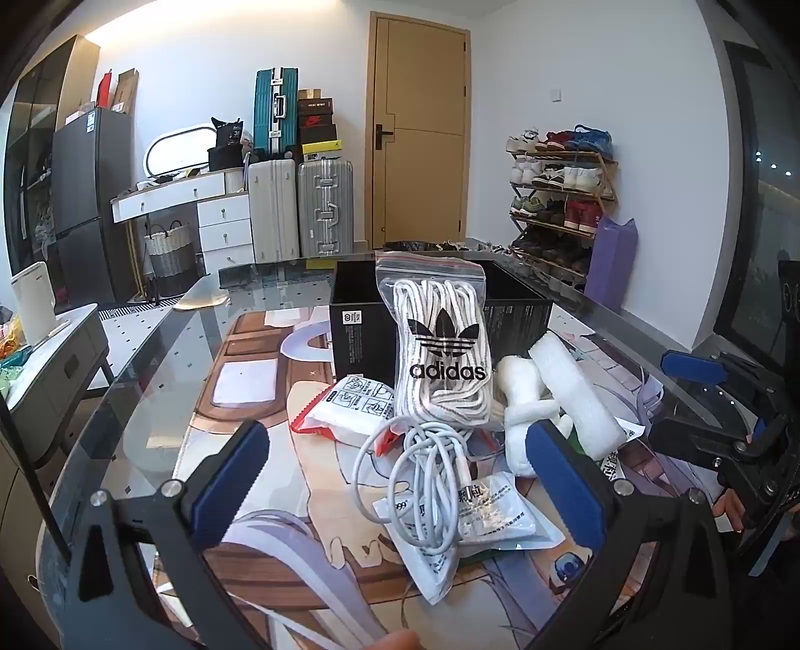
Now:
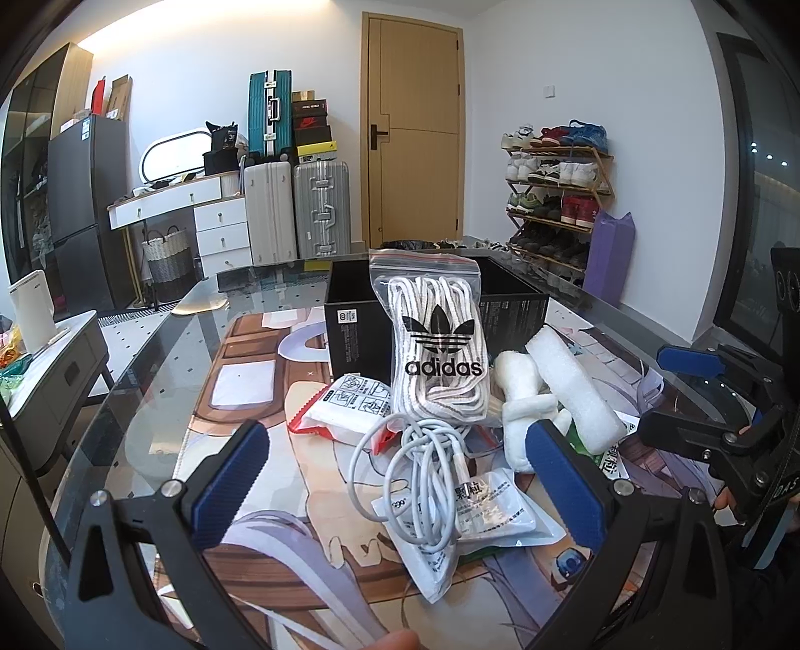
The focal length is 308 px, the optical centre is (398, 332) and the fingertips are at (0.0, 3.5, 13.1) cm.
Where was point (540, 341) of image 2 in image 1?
[543, 347]
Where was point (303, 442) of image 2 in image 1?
[305, 442]
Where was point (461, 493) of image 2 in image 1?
[462, 496]
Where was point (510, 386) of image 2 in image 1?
[513, 391]
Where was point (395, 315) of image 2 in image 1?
[400, 317]
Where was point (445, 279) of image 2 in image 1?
[450, 282]
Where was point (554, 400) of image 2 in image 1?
[555, 405]
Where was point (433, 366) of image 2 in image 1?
[438, 370]
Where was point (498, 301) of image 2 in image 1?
[502, 306]
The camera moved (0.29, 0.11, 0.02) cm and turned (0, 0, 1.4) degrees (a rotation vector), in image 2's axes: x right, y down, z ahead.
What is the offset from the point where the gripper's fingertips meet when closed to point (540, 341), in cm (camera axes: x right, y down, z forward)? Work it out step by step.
Same point in image 1: (543, 347)
Lens distortion: small
Corrected for the turn = (543, 347) rotated by (0, 0, -1.4) degrees = (543, 343)
Shift in x = 543 - 540 = 3 px, too small to triangulate
Estimated depth: about 18.9 cm
Right of the camera: about 9.4 cm
Down from the camera: about 0.6 cm
From the fingertips = (right, down, depth) - fingertips = (9.4, 0.6, 18.9) - (0.0, 3.5, 13.1) = (9.4, -2.9, 5.8) cm
Between the fingers? no
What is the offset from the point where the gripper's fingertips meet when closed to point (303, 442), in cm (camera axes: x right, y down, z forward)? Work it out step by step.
Same point in image 1: (305, 442)
Lens distortion: small
Corrected for the turn = (305, 442) rotated by (0, 0, -1.4) degrees = (308, 444)
Shift in x = 308 - 303 = 5 px, too small to triangulate
Estimated depth: about 18.7 cm
Right of the camera: about -6.3 cm
Down from the camera: about 7.2 cm
From the fingertips = (right, down, depth) - fingertips = (-6.3, 7.2, 18.7) - (0.0, 3.5, 13.1) = (-6.3, 3.7, 5.6) cm
Between the fingers? no
